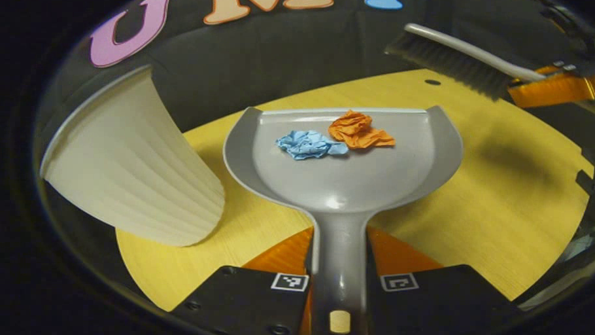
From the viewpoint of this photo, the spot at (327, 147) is 18 cm away.
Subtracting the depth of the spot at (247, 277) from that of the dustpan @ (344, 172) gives 9 cm.
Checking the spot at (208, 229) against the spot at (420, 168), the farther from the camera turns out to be the spot at (208, 229).
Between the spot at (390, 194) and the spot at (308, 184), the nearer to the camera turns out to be the spot at (390, 194).
